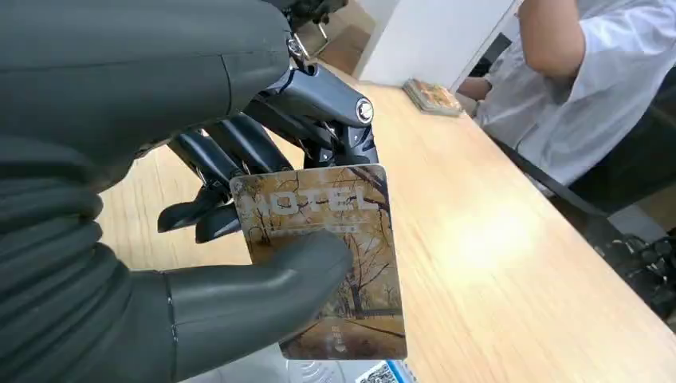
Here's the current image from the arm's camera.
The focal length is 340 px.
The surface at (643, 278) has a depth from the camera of 158.0 cm.
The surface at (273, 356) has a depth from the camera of 15.1 cm.
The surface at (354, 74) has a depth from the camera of 46.6 cm.
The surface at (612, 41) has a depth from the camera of 56.3 cm.
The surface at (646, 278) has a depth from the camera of 157.8 cm.
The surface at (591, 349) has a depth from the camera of 28.5 cm.
